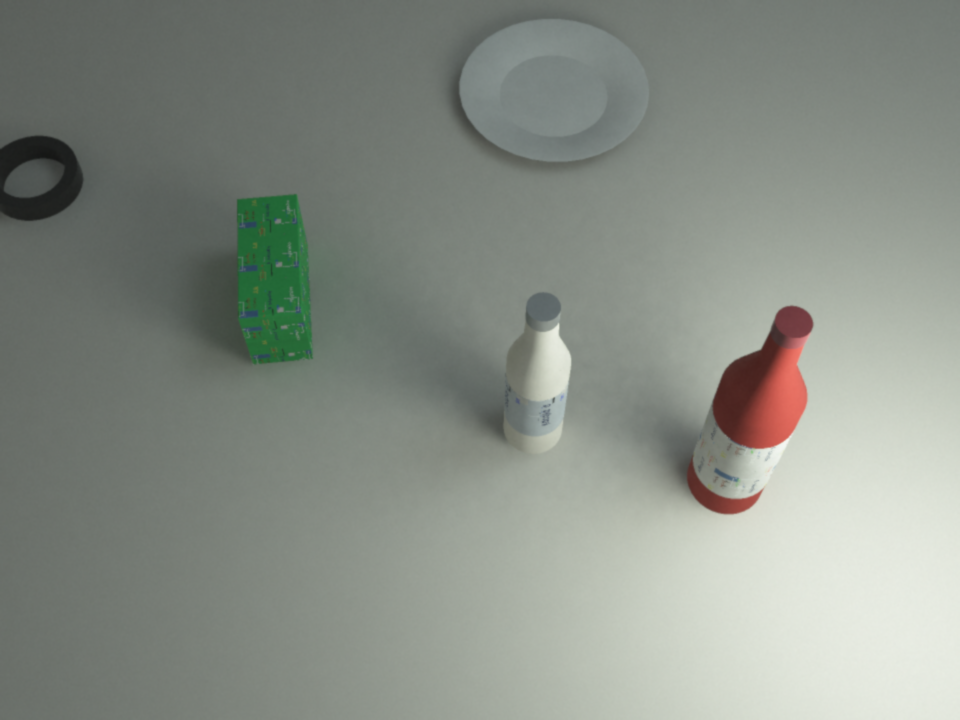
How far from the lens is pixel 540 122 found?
4.657ft

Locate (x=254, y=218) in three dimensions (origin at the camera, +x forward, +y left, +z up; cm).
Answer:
(123.7, 23.5, 14.7)

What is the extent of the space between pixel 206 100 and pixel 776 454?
0.810m

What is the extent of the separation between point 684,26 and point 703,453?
2.110 ft

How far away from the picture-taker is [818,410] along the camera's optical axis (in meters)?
1.232

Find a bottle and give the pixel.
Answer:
(751, 418)

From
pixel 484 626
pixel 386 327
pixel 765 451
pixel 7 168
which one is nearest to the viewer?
pixel 765 451

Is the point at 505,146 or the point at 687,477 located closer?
the point at 687,477

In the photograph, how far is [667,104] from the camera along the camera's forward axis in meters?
1.439

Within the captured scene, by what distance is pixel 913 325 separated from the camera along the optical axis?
128.4 centimetres

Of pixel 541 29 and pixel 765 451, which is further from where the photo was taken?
pixel 541 29

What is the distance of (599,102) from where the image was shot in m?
1.435

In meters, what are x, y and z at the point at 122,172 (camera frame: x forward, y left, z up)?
(1.386, 0.417, 0.219)

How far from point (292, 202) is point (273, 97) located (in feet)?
0.835

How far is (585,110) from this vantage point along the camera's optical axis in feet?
4.688

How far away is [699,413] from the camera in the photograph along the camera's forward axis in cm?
123.0

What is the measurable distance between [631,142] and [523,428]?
0.431 meters

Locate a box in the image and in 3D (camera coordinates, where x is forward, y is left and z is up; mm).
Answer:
(273, 279), at (1200, 208, 81)

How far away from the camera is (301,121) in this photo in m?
1.425
